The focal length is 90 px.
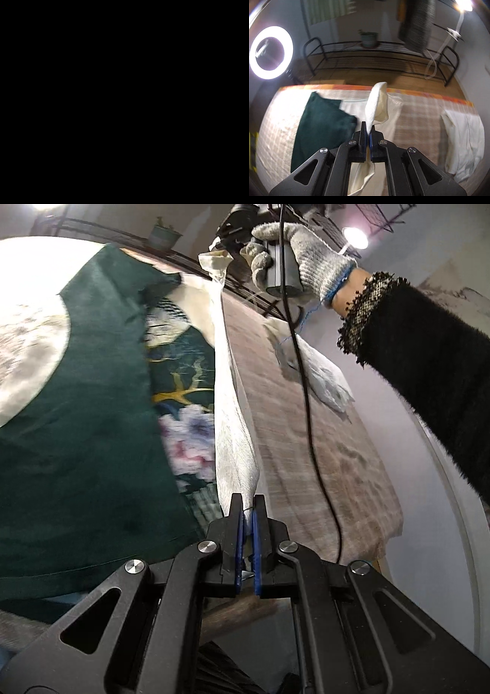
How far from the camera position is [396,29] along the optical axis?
82.4 centimetres

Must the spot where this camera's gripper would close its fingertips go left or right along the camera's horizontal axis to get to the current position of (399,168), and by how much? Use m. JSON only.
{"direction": "right", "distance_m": 0.022}

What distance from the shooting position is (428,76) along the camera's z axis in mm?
789

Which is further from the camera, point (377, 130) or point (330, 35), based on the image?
point (330, 35)

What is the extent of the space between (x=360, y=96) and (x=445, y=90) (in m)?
0.924

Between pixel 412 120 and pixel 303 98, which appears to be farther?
pixel 303 98

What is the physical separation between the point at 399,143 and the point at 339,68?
0.907m

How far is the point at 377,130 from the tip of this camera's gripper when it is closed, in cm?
9.1

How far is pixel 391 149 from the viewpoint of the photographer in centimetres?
7.2

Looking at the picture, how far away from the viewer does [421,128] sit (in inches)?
7.92

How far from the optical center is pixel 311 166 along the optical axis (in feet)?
0.166

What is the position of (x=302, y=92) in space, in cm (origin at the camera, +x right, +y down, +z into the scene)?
(-26.0, -3.2, 30.4)

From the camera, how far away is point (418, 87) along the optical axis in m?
0.718

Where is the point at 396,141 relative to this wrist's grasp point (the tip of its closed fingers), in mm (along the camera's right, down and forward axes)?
(65, 57, 62)

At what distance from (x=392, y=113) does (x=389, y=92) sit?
6.8 cm

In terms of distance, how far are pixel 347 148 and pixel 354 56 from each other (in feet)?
3.604

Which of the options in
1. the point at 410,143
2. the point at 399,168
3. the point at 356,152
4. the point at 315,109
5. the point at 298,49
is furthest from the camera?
the point at 298,49

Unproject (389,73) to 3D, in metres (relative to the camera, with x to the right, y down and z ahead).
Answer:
(0.209, -0.257, 0.821)

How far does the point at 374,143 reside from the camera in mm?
86

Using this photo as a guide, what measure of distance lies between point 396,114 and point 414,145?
0.308ft

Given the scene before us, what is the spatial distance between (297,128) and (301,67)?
123.2cm

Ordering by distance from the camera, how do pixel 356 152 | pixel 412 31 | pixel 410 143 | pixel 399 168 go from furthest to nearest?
pixel 412 31
pixel 410 143
pixel 356 152
pixel 399 168

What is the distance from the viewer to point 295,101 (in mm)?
280

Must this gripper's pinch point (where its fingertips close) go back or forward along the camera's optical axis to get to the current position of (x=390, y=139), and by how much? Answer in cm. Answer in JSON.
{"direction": "forward", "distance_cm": 6.6}

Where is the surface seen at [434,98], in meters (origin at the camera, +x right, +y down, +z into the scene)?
(0.228, -0.008, 0.254)

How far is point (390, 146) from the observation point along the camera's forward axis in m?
0.076

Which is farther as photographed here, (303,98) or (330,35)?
(330,35)
